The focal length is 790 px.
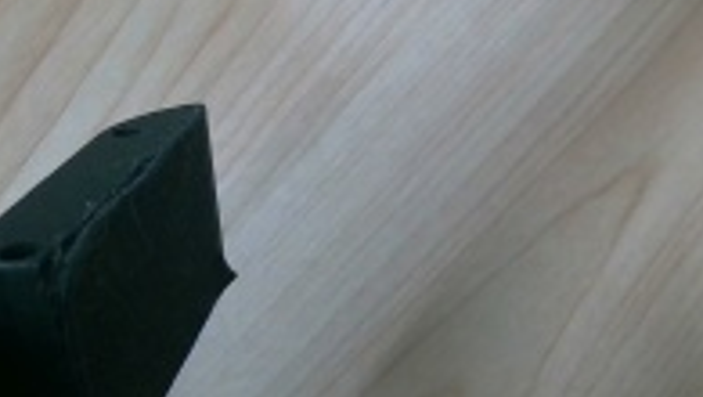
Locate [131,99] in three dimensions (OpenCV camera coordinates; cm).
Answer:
(-4.1, -1.9, 15.7)

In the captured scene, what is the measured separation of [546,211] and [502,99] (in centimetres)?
2.2

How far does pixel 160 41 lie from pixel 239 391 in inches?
2.77

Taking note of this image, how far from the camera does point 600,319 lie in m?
0.124

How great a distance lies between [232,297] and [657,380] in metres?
0.073

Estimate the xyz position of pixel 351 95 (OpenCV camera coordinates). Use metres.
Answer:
(0.000, -0.019, 0.146)

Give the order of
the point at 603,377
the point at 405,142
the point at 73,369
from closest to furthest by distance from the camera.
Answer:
the point at 73,369
the point at 603,377
the point at 405,142

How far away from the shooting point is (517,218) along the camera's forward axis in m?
0.132

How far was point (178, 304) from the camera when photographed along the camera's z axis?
9.5 centimetres

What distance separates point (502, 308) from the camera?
0.128 m

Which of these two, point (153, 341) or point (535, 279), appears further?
point (535, 279)

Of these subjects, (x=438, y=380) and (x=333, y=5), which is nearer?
(x=438, y=380)

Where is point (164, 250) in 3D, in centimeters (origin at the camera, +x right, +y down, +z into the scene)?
(-2.0, 0.6, 9.1)

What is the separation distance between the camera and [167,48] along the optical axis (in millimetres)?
159

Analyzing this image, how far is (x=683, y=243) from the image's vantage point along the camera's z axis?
124 millimetres

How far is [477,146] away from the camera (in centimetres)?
13.7

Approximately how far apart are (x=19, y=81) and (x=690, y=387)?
0.138 m

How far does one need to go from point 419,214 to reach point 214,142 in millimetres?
42

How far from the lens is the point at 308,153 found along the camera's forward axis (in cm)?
14.5

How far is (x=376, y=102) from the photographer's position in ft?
0.474

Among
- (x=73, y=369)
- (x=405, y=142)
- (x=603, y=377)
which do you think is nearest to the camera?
(x=73, y=369)

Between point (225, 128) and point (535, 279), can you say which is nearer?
point (535, 279)
